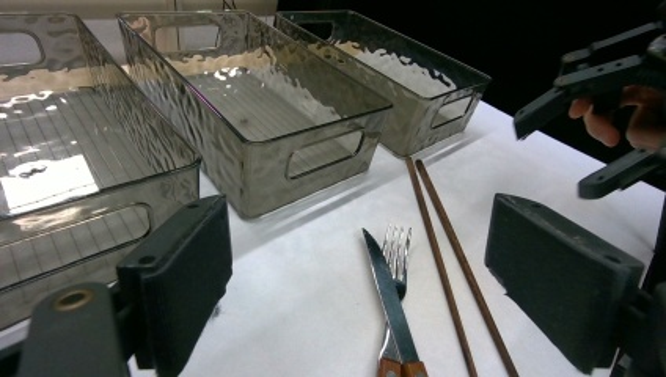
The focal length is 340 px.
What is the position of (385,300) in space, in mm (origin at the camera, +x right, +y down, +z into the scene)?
(36, 77, 233)

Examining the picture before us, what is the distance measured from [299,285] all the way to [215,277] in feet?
0.537

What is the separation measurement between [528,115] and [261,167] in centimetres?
20.6

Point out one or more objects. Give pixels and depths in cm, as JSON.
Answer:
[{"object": "knife", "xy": [388, 302], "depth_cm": 23.2}]

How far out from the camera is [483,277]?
27.7 cm

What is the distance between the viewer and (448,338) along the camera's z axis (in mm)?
231

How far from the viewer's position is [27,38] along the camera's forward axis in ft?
1.030

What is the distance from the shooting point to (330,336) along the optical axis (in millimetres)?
215

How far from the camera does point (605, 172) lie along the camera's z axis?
21.3 cm

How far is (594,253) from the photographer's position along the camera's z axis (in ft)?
0.210

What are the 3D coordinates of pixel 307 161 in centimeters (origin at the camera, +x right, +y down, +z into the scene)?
(-2.6, -2.8, 34.4)

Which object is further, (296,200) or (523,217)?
(296,200)

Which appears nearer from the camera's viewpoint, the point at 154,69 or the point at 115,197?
the point at 115,197

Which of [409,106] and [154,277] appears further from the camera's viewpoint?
[409,106]

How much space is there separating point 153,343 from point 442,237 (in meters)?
0.275

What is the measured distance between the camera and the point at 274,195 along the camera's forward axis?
0.890ft

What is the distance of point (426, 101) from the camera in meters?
0.338

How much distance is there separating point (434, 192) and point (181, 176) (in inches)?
9.59
